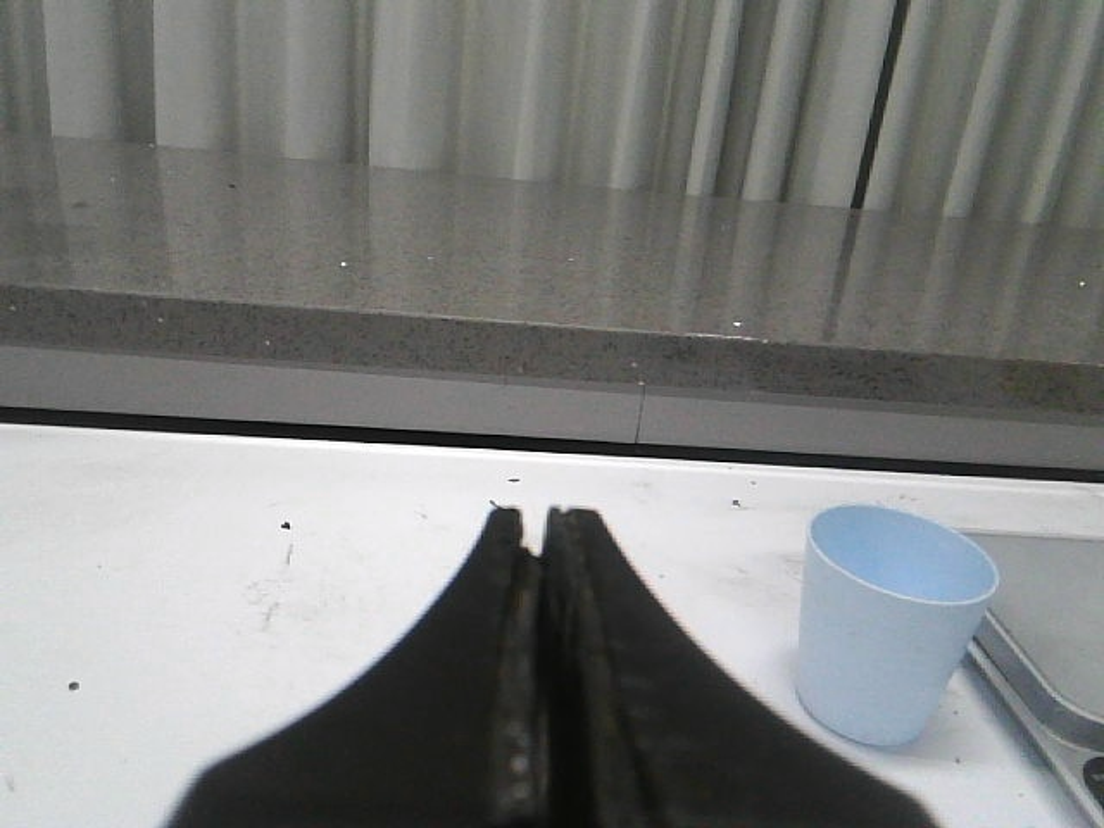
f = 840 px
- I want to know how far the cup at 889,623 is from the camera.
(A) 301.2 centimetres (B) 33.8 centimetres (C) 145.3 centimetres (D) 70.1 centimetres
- (B)
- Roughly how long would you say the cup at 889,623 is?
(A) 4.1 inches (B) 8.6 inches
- (A)
